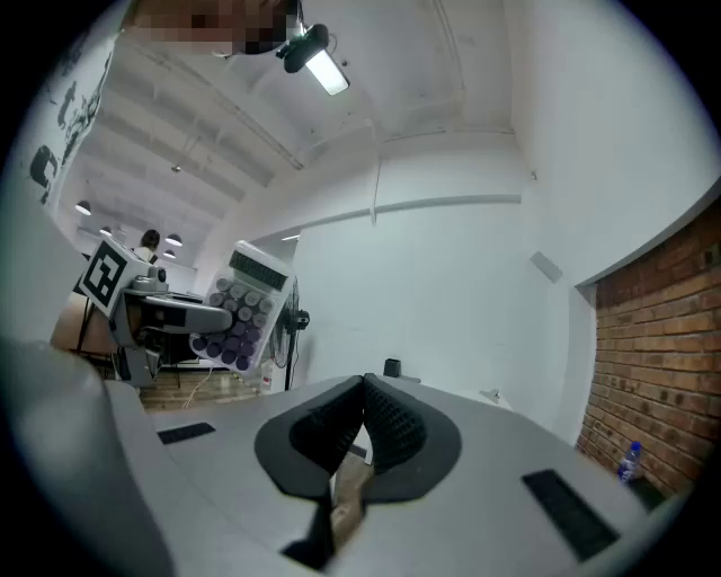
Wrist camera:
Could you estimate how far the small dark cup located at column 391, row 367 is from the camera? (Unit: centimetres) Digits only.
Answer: 113.6
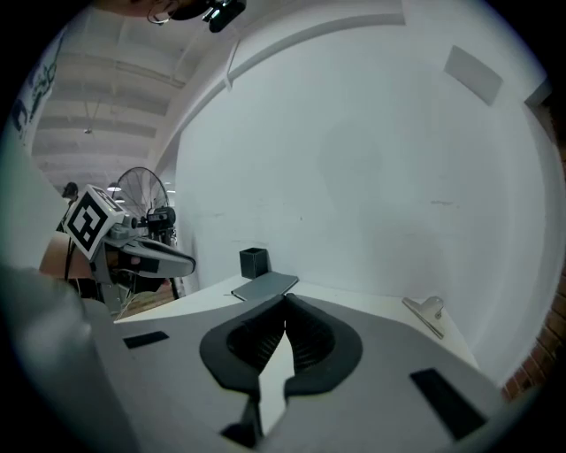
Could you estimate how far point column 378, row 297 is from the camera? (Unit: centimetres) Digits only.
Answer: 37.5
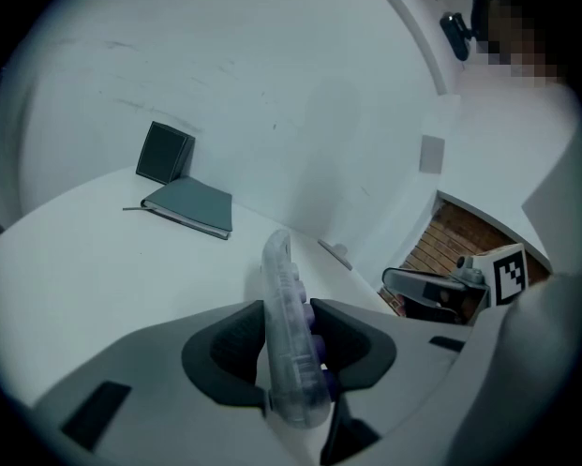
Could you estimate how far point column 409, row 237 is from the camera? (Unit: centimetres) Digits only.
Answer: 76.0
